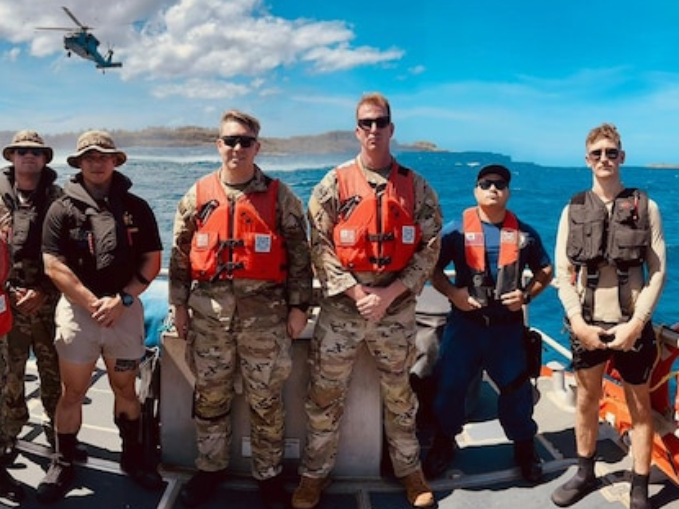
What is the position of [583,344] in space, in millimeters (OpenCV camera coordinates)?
(1195, 450, 3208)

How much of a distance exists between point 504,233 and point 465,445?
1.49 metres

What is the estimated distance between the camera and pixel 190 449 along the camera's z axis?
11.5 ft

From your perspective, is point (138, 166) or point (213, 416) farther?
point (138, 166)

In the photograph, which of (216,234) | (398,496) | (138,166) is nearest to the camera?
(216,234)

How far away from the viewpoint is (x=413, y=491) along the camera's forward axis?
11.1 feet

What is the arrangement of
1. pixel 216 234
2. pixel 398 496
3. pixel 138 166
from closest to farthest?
pixel 216 234, pixel 398 496, pixel 138 166

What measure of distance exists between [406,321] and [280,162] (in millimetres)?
67441

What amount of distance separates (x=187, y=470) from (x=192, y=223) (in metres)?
1.57

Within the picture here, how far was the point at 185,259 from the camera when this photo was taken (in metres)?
2.99

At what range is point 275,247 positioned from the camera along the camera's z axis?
2.96 metres

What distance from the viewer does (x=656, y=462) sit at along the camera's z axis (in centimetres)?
373

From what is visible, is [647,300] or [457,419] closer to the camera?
[647,300]

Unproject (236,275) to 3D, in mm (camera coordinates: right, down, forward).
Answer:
(-535, 108, 2924)

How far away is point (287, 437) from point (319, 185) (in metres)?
1.52

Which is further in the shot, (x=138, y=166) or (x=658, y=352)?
(x=138, y=166)

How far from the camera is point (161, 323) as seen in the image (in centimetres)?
493

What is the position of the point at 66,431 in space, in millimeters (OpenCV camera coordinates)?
(-1591, 1034, 3185)

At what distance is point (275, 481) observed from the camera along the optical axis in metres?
3.26

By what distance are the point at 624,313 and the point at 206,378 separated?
213 cm

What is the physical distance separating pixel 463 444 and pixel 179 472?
1886 mm

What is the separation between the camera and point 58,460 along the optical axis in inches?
126

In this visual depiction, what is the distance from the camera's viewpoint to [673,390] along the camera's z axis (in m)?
10.7
